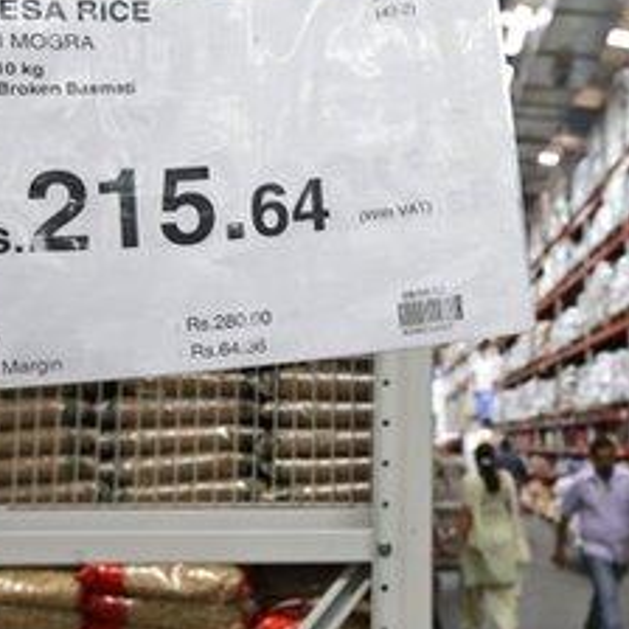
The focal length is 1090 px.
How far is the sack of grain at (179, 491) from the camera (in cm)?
169.0
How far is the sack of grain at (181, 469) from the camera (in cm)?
170.5
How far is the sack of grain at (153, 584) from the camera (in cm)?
168.7
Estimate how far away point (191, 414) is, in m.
1.728
